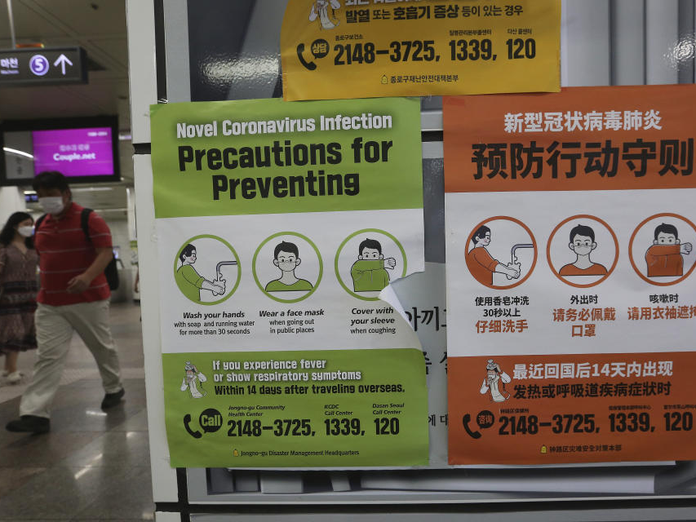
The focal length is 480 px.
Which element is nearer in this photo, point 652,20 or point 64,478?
point 652,20

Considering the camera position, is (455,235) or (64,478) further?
(64,478)

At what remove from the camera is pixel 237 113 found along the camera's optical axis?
1.20 meters

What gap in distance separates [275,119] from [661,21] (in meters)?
0.99

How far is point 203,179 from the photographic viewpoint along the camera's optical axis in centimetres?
121

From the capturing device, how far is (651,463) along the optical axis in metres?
1.22

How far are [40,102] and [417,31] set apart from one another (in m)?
7.64

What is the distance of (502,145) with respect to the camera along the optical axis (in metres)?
1.18

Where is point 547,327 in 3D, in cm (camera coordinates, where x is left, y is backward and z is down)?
(-49, -120, 16)

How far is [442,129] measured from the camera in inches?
46.7

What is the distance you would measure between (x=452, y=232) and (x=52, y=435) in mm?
3843

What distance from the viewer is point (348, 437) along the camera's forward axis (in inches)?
48.6

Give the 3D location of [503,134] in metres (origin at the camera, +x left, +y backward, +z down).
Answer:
(-0.38, -1.18, -0.31)

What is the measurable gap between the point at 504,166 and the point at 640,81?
41 cm

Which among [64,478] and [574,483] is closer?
[574,483]

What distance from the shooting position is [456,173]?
3.89ft

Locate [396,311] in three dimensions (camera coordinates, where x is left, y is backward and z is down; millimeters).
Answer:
(-121, -1199, 127)

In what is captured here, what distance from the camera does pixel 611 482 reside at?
4.08ft

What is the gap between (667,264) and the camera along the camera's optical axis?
118 cm

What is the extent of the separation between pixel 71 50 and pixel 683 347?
4.63 metres

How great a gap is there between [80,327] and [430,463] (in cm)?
348
